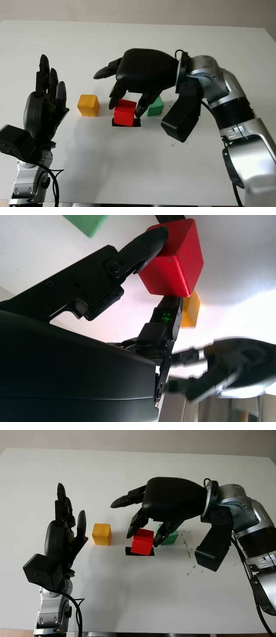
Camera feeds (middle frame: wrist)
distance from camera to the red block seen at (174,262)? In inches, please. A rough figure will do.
4 inches
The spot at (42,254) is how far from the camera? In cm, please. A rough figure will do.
30 centimeters
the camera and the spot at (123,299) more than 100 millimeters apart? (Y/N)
Y
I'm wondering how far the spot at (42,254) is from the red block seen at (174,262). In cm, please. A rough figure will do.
29 centimeters
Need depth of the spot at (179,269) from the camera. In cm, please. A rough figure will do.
12 centimeters
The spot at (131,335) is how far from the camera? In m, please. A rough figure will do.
0.50 meters
